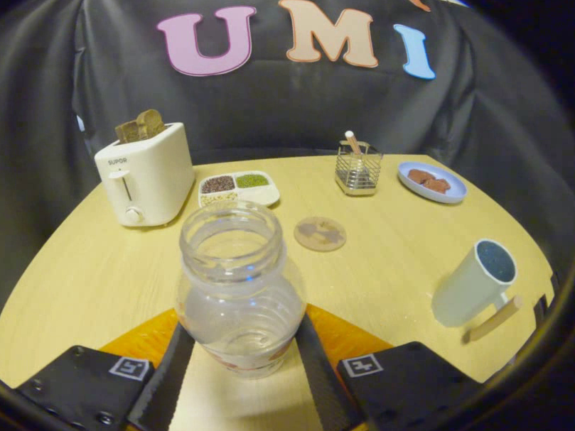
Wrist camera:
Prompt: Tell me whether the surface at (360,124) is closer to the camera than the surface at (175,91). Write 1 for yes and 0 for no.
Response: 0

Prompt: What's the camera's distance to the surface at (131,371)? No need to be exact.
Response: That's 0.05 metres.

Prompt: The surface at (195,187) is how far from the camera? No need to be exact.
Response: Close to 0.48 metres.

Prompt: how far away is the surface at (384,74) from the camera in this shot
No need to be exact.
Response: 0.67 metres.

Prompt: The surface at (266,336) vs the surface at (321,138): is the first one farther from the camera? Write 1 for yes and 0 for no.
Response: 0

